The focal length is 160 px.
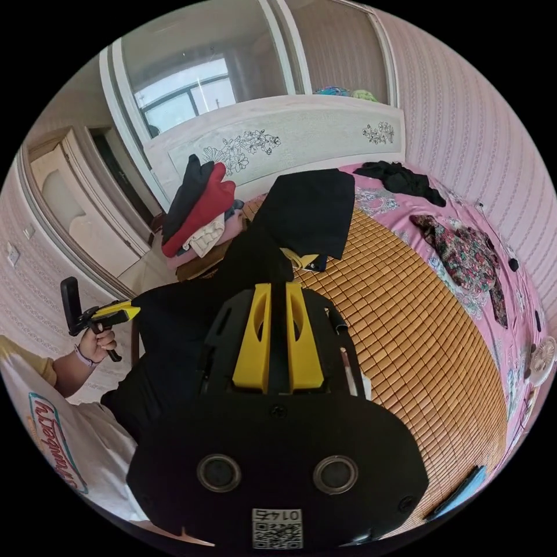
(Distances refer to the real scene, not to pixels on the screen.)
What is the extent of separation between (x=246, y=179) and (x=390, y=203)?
67.9 centimetres

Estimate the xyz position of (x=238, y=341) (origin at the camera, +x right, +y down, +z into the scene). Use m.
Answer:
(-0.020, 0.028, 0.073)

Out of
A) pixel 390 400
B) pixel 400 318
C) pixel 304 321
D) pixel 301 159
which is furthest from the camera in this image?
pixel 301 159

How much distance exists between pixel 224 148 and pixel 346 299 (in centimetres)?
72.5

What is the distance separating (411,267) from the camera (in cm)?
41.9

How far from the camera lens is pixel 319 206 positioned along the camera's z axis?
37.2 cm

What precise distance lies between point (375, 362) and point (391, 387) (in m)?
0.073

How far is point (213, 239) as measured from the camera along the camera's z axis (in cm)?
43.5

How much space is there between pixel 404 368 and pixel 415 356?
0.047 metres

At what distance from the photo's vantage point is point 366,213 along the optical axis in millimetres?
583

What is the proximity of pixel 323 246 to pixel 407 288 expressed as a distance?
0.290 m

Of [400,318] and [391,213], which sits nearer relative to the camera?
[400,318]

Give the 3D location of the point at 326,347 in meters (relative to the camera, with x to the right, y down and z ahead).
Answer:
(0.022, 0.030, 0.071)

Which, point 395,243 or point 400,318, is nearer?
point 400,318

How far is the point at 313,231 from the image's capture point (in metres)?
0.365

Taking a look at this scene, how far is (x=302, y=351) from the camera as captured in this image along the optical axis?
0.069 metres

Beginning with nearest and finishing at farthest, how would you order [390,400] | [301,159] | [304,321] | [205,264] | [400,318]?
[304,321] → [390,400] → [400,318] → [205,264] → [301,159]

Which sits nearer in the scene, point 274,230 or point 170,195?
point 274,230

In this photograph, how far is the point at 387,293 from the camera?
39.1 centimetres

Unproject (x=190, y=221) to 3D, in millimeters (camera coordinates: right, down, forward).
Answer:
(-238, -165, 382)

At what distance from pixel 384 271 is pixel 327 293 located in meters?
0.196

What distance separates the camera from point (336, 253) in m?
0.368

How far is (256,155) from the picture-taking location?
22.89 inches
